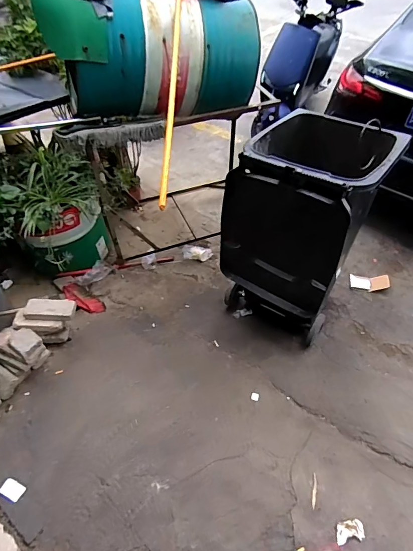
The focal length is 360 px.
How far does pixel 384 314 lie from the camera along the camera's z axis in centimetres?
231.1

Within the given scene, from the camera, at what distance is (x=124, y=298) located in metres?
2.338

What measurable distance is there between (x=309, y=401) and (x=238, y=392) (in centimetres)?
37.1

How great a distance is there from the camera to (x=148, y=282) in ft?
8.097

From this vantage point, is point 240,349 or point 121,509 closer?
point 121,509

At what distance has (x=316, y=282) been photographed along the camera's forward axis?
1.624 meters

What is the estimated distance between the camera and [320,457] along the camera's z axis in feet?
5.247

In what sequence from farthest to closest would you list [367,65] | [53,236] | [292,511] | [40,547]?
[367,65] > [53,236] > [292,511] > [40,547]

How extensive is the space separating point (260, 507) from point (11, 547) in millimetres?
957

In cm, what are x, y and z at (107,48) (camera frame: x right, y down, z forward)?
(-42.4, -95.9, 162.1)

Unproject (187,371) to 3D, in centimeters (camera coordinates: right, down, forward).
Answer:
(-10.2, 51.7, 191.7)

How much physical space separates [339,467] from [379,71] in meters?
2.302

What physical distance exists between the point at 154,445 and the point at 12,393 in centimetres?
75.4

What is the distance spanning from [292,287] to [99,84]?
129.5cm

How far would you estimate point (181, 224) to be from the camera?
2.841 metres

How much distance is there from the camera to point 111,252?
261.1 cm

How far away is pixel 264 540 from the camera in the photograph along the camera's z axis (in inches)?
52.71

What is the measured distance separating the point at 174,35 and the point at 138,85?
0.844ft

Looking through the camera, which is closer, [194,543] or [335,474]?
[194,543]

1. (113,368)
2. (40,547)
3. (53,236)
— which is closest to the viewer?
(40,547)

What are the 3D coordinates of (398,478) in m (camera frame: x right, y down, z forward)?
(0.849, 0.897, 1.550)

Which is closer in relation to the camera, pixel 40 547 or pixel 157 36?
pixel 40 547

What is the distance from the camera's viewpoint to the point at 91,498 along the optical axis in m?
1.430
